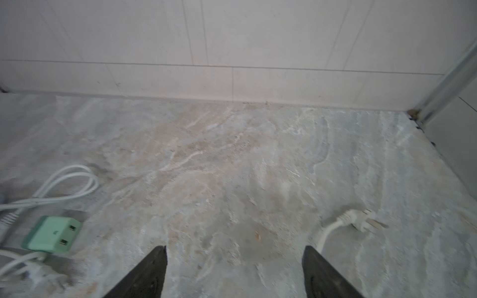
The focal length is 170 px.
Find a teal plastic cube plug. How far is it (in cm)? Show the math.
Location: (52, 236)
Edge pixels: (49, 252), (54, 216)
Size in the image = √((54 - 49)² + (252 - 216)²) = 36 px
True size ≈ 4.7 cm
Distance from the camera = focal length · true size / size in the image = 170 · 4.7 / 36 = 22.2 cm
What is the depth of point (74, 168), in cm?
32.5
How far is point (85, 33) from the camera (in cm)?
39.2
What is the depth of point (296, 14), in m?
0.320
